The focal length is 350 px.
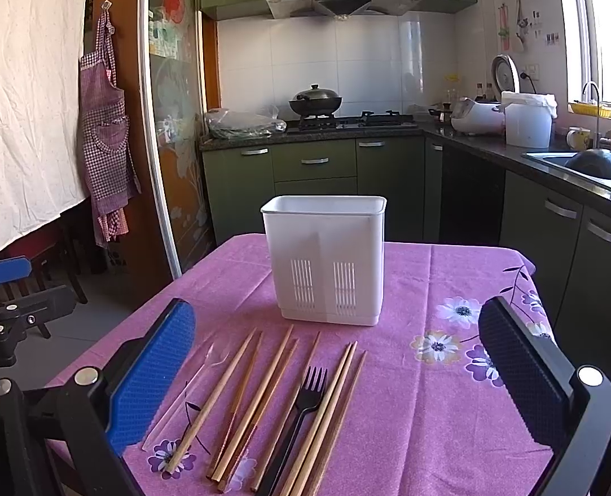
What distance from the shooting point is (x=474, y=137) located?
137.7 centimetres

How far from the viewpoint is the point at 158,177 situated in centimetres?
133.7

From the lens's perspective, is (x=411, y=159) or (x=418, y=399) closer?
(x=418, y=399)

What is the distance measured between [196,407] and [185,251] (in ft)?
4.653

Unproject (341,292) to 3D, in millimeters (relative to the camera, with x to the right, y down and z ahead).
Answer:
(43, 55, 420)

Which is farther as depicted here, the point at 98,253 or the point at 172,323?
the point at 98,253

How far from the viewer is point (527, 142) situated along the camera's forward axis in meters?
1.110

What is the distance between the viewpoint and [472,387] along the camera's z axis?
12.29 inches

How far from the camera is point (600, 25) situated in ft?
2.879

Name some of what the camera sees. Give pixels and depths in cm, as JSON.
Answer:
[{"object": "white slotted holder", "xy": [324, 258], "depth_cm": 40.5}, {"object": "pink floral tablecloth", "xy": [448, 456], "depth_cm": 24.6}, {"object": "matte black plastic fork", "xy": [293, 428], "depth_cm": 30.0}]

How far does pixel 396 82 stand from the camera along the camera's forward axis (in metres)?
2.156

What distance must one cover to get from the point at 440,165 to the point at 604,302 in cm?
117.6

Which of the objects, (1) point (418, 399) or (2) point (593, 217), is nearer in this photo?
(1) point (418, 399)

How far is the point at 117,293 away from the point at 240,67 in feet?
5.528

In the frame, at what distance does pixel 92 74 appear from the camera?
112.2 cm

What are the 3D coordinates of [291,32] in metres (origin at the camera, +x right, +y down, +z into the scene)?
(-0.119, -1.444, 2.023)

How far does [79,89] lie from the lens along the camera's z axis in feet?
3.718

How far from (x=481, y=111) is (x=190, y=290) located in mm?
1435
